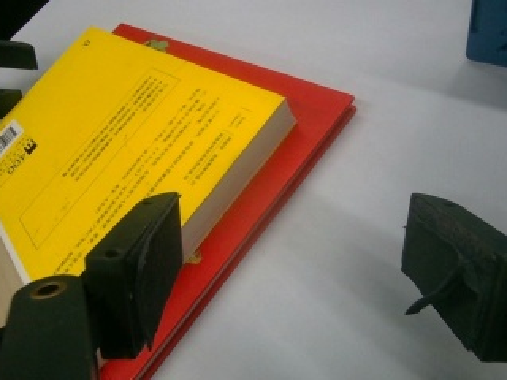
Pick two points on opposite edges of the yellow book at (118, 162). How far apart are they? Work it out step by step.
Real span: about 14.3 cm
Edges: (19, 269), (206, 69)
Span in the image = sqrt((206 - 19)^2 + (269 - 69)^2) = 274 px
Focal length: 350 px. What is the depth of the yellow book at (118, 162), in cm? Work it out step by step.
Depth = focal length * real span / span in the image = 350 * 14.3 / 274 = 18.3 cm
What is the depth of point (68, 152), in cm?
20.6
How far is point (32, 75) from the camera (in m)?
0.360
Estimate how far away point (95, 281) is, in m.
0.065
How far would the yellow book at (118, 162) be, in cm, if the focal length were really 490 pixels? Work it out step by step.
Depth = focal length * real span / span in the image = 490 * 14.3 / 274 = 25.6 cm
